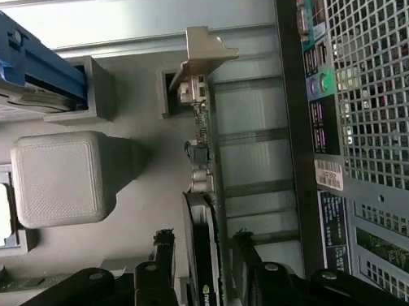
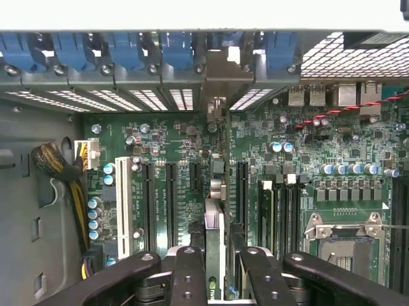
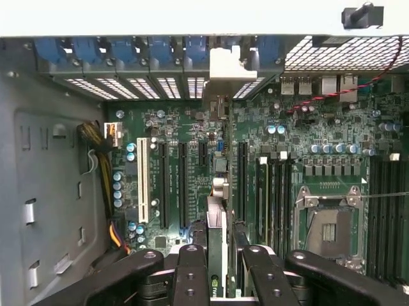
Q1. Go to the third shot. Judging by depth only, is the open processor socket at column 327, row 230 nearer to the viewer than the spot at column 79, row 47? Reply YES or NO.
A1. NO

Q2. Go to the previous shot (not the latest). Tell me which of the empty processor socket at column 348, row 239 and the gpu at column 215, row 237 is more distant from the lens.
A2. The empty processor socket, it's more distant.

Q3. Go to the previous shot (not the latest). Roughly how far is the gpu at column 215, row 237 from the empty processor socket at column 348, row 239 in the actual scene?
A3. Somewhere around 15.8 cm.

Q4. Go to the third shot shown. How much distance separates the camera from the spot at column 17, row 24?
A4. 11.0 cm, roughly.

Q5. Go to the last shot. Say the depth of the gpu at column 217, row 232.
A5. 13.8 cm, roughly.

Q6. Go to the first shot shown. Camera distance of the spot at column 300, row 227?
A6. About 23.7 cm from the camera.

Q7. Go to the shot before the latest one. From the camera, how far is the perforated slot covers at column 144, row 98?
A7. The perforated slot covers at column 144, row 98 sits about 14.9 cm away.

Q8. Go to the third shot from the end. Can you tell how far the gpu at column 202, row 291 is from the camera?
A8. Depth: 16.8 cm.

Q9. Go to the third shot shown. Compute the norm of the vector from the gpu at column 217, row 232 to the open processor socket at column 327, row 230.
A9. 19.0 cm

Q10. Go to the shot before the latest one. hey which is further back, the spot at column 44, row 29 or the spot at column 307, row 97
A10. It's the spot at column 307, row 97.

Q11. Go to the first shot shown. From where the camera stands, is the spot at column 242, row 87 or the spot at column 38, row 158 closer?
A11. Closer: the spot at column 38, row 158

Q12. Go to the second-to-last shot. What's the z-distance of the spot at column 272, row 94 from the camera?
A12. About 14.0 cm.

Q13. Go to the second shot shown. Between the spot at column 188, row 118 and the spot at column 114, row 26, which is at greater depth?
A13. The spot at column 188, row 118, by depth.

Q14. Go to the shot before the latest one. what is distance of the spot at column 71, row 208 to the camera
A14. Somewhere near 20.8 cm.

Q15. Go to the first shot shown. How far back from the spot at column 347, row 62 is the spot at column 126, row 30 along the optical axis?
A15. 6.0 cm farther.

